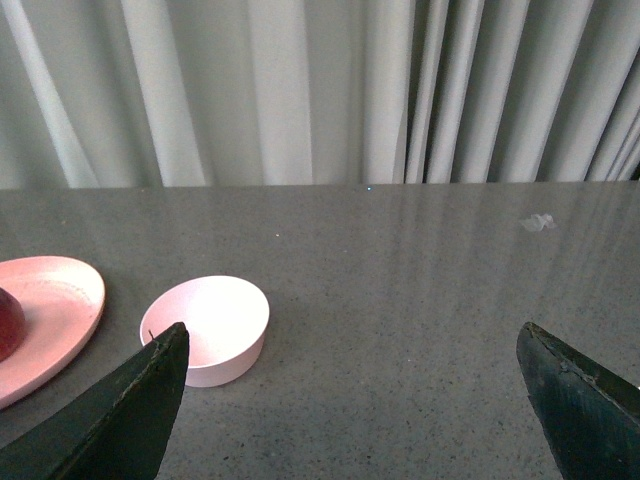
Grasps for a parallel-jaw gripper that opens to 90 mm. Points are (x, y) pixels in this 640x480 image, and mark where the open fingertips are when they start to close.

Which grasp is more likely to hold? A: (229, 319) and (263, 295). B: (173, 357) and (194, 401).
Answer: A

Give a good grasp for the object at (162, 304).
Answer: [[135, 367], [169, 353]]

